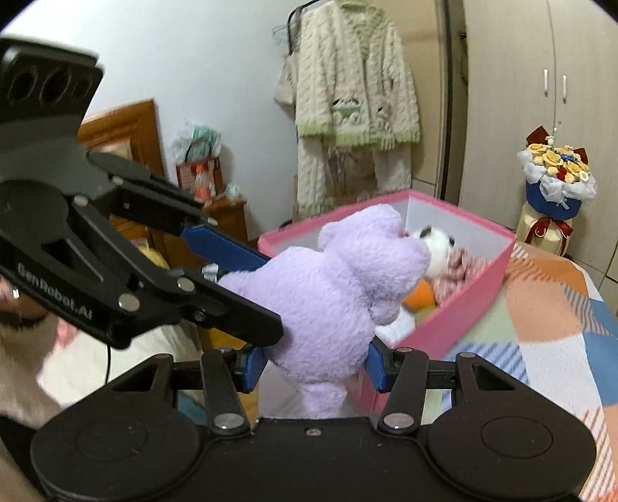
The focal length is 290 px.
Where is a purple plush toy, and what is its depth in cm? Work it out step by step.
Position in the image: (331, 297)
Edges: (266, 355), (427, 250)
Size in pixels = √((427 - 266)² + (355 - 250)²) = 192 px
Real size ≈ 8.7 cm
Distance = focal length × real size / size in pixels = 290 × 8.7 / 192 = 13.1 cm
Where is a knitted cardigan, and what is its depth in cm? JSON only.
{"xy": [357, 96], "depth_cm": 93.9}
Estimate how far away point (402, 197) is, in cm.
45.1
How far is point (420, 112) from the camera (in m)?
1.105
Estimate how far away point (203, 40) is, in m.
1.009
